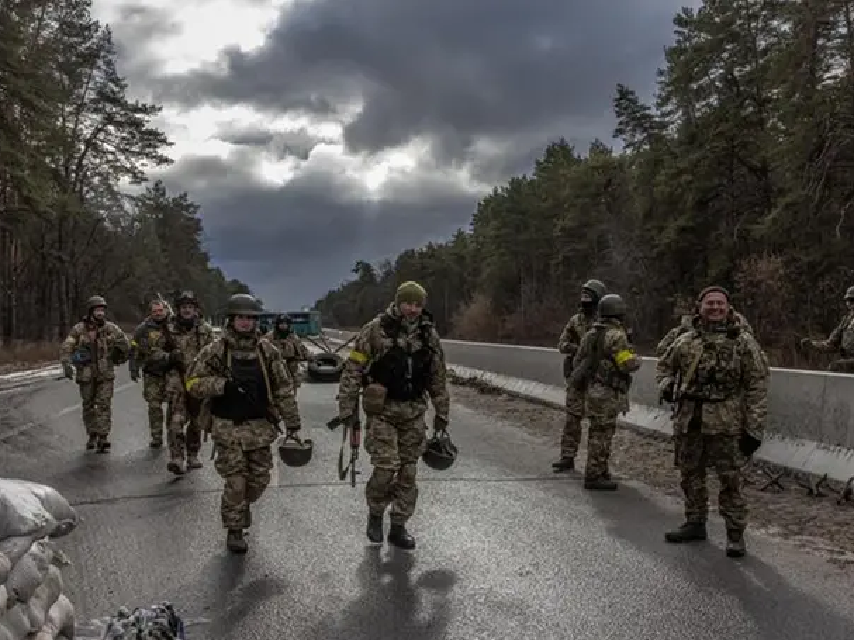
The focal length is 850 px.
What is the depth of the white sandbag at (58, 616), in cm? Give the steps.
Edges: (67, 596), (53, 634)
Physical size ≈ 19.0 cm
Apparent size = sqrt((67 - 53)^2 + (634 - 596)^2) = 40 px
Distance from the camera = focal length * physical size / apparent size = 850 * 19.0 / 40 = 403.8 cm
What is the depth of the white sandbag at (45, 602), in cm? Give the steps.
Edges: (62, 572), (30, 626)
Physical size ≈ 28.0 cm
Apparent size = sqrt((62 - 30)^2 + (626 - 572)^2) = 63 px
Distance from the camera = focal length * physical size / apparent size = 850 * 28.0 / 63 = 377.8 cm
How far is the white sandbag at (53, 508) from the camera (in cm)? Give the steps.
Edges: (20, 479), (60, 537)
Physical size ≈ 35.2 cm
Apparent size = sqrt((60 - 20)^2 + (537 - 479)^2) = 70 px
Distance from the camera = focal length * physical size / apparent size = 850 * 35.2 / 70 = 427.4 cm
